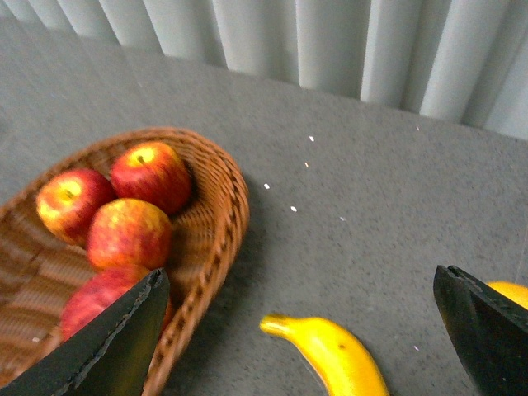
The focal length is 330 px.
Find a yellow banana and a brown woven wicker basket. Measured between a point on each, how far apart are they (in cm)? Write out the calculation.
Yellow banana: at (345, 366), depth ≈ 21.4 cm
Brown woven wicker basket: at (43, 270), depth ≈ 32.8 cm
Offset in the image plane ≈ 27.9 cm
Depth offset = 32.8 - 21.4 = 11.4 cm
Distance = √(offset in the image plane² + depth offset²) = √(27.9² + 11.4²) = 30.1 cm
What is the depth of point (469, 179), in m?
0.34
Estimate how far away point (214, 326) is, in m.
0.28
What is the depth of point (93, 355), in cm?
6.5
